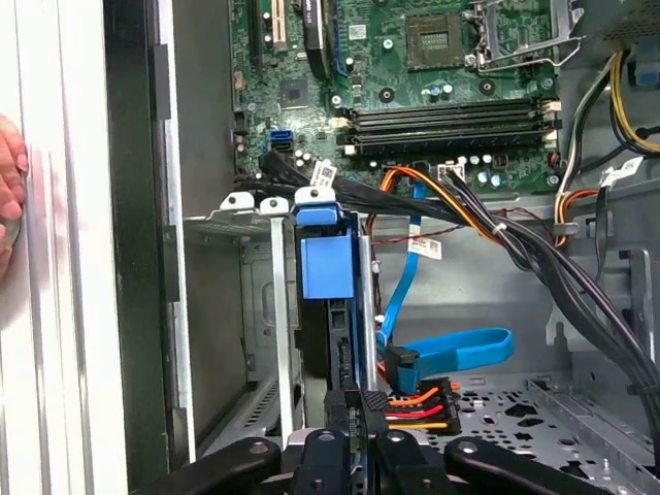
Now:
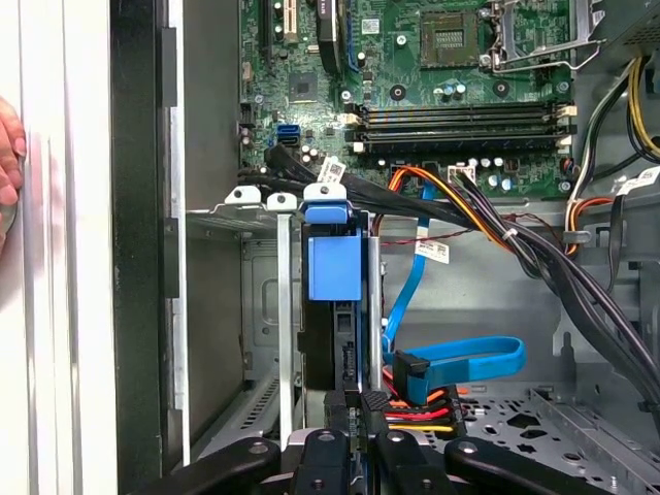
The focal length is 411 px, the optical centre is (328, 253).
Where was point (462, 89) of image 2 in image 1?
[449, 89]
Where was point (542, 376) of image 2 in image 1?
[540, 367]
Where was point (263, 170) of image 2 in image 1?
[258, 176]
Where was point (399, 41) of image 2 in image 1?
[386, 45]
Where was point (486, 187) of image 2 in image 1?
[476, 183]
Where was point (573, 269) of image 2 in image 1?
[561, 260]
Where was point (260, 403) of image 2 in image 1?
[263, 402]
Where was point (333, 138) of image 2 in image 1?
[325, 142]
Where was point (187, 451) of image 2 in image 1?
[192, 449]
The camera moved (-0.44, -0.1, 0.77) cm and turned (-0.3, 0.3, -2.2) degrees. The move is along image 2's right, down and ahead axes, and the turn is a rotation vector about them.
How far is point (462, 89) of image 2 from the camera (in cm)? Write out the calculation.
Match in image 1: (449, 89)
Lens distortion: small
With the camera's turn undone = (449, 89) rotated by (0.3, -0.3, 2.2) degrees = (453, 91)
Disparity in x = 453 − 462 = -9 px, too small to triangulate
Estimated depth ≈ 29.6 cm
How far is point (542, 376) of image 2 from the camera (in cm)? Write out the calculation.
Match in image 1: (540, 367)
Lens distortion: small
With the camera's turn undone = (540, 367) rotated by (0.3, -0.3, 2.2) degrees = (533, 372)
Disparity in x = 533 − 542 = -9 px, too small to triangulate
Estimated depth ≈ 31.5 cm
